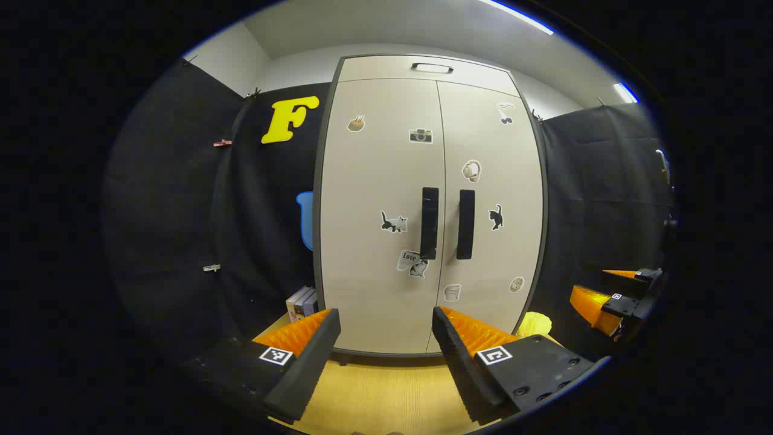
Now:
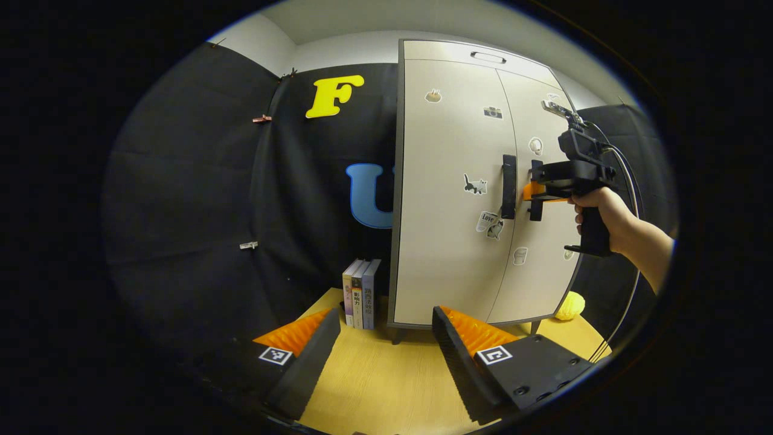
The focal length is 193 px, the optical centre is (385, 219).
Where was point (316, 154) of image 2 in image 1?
[269, 180]
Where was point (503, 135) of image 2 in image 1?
[431, 161]
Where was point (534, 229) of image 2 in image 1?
[466, 265]
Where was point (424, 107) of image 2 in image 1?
[345, 138]
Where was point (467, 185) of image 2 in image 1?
[385, 223]
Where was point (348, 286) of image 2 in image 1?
[292, 312]
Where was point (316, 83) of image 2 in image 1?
[274, 105]
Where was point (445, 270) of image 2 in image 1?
[369, 305]
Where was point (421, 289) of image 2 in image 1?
[350, 321]
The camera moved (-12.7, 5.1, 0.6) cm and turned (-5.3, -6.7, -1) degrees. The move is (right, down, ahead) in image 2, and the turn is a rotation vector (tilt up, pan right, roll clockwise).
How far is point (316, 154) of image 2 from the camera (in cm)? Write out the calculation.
Match in image 1: (269, 180)
Lens distortion: too large to triangulate
Depth by eye ~ 80.2 cm
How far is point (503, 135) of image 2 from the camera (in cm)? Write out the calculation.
Match in image 1: (431, 161)
Lens distortion: too large to triangulate
Depth by eye ~ 33.5 cm
